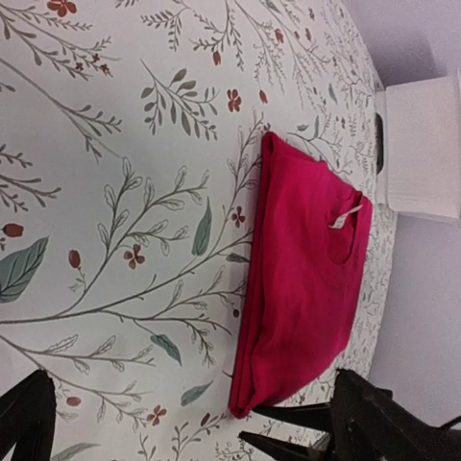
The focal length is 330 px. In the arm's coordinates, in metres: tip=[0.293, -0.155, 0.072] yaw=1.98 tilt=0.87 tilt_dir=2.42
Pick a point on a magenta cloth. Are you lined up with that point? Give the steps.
Magenta cloth: at (306, 264)
Going straight down, the gripper lands at: (82, 327)
Offset right in the picture ≈ 0.180 m
Offset up in the picture ≈ 0.003 m
Picture right, in the arm's axes = (cos(yaw), sin(yaw)) = (cos(1.98), sin(1.98)) = (-0.398, 0.917)
Picture up, in the arm's axes = (-sin(yaw), cos(yaw)) = (-0.917, -0.398)
Move = offset right · picture right + offset up · picture up = 0.180 · (-0.398, 0.917) + 0.003 · (-0.917, -0.398) = (-0.074, 0.164) m
Goal = tip + move = (0.293, -0.155) + (-0.074, 0.164) = (0.219, 0.009) m
Length of the move = √((-0.074)² + 0.164²) = 0.180 m
Lined up (within 0.02 m)? 0.180 ≥ 0.02, so no
